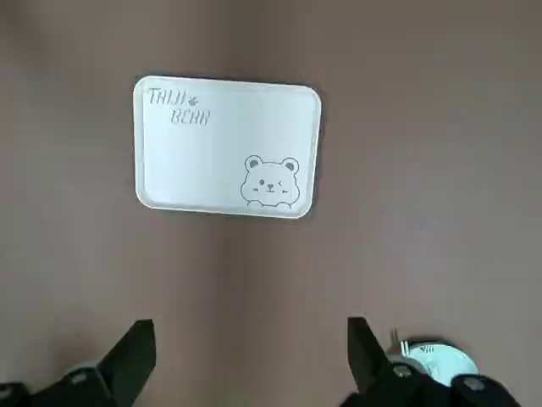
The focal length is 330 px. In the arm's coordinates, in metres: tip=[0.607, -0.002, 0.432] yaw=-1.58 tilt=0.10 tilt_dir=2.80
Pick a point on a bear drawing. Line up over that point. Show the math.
Bear drawing: at (269, 186)
Going straight down, the gripper lands at: (276, 184)
Error right in the image ≈ -0.011 m
Error up in the image ≈ -0.002 m
Image right, in the arm's axes = (cos(yaw), sin(yaw)) = (cos(-1.58), sin(-1.58)) = (-0.009, -1.000)
Image up, in the arm's axes = (-sin(yaw), cos(yaw)) = (1.000, -0.009)
Move = error right · image right + error up · image up = -0.011 · (-0.009, -1.000) + (-0.002) · (1.000, -0.009) = (-0.002, 0.011) m
New position = tip + move = (0.607, -0.002) + (-0.002, 0.011) = (0.605, 0.009) m
Length of the move = √((-0.002)² + 0.011²) = 0.011 m
Lined up already (within 0.02 m)? 0.011 < 0.02, so yes
